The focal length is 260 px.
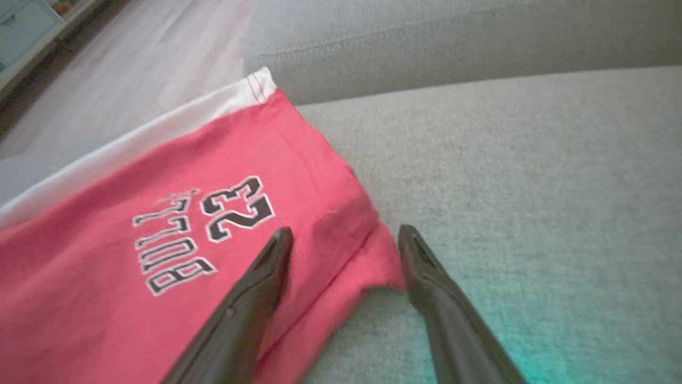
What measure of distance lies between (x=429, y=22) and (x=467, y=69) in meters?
0.061

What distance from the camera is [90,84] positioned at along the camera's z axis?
4.109 ft

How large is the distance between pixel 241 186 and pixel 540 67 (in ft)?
1.032

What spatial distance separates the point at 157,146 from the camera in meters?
0.165

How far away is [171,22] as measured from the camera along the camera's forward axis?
51.72 inches

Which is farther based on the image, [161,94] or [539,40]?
[161,94]

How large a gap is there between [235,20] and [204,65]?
308 mm

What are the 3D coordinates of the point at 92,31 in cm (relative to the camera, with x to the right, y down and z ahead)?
(-173.0, -126.6, 170.6)

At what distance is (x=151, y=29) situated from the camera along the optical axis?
4.452ft

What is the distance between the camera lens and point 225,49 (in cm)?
102.4

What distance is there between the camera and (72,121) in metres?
1.118

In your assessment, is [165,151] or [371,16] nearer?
[165,151]

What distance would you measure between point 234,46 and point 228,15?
12.53 inches

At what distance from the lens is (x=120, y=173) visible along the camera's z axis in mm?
156

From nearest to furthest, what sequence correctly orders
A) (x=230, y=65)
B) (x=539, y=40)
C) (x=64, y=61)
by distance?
(x=539, y=40)
(x=230, y=65)
(x=64, y=61)

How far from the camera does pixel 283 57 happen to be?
294 mm

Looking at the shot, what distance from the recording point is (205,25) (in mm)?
1187

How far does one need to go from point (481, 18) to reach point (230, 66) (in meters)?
0.954

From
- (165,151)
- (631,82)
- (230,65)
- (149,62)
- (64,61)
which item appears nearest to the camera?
(631,82)

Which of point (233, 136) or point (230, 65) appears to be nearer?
point (233, 136)

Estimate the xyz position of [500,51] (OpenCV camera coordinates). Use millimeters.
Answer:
(160, -163, 258)

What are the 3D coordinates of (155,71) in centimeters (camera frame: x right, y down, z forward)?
(-80.4, -61.2, 110.4)

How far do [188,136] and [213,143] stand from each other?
1.7 centimetres
